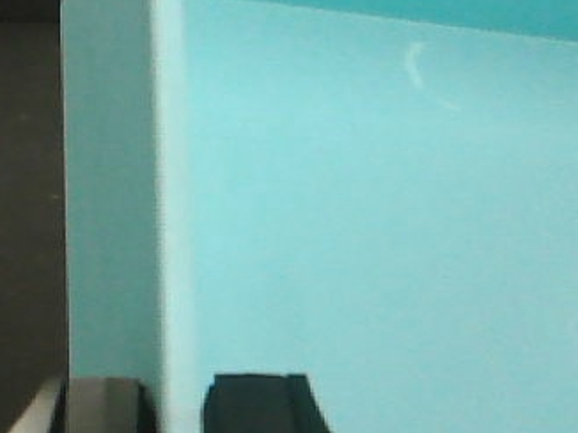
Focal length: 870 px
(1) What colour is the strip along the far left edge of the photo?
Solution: It is a very dark brown, close to black.
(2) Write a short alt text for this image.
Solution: Gripper tips over a smooth, pale blue surface
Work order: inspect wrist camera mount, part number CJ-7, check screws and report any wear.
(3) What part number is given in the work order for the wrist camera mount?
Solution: The part number is CJ-7.
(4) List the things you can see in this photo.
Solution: light blue surface with a raised edge, gripper fingertips, dark background
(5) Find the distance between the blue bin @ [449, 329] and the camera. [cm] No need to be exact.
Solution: 24 cm
